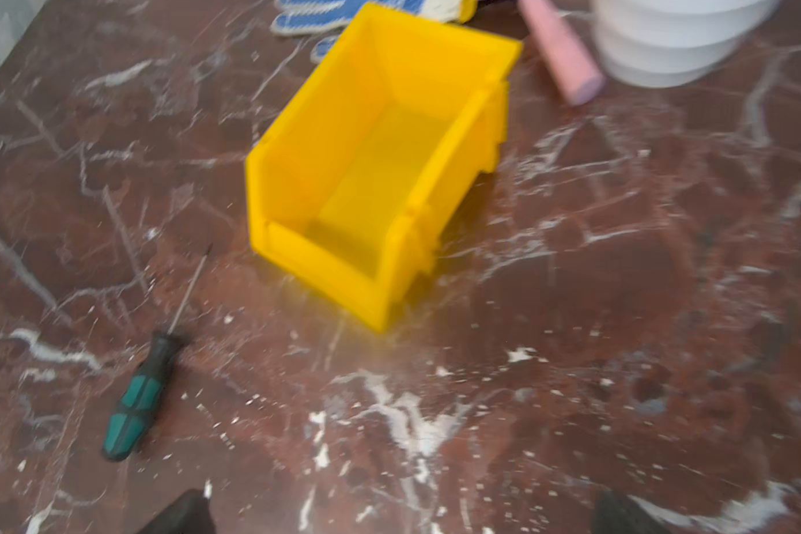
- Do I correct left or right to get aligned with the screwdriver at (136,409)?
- left
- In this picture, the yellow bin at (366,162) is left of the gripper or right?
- left
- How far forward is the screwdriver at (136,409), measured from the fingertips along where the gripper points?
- ~14.2 cm
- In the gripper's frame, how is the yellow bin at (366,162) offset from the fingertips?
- left: 3.1 cm, up: 2.9 cm and forward: 27.6 cm
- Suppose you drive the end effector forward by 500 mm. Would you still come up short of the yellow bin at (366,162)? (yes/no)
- no
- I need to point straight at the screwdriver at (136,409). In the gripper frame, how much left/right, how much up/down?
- left: 18.6 cm and down: 10.5 cm
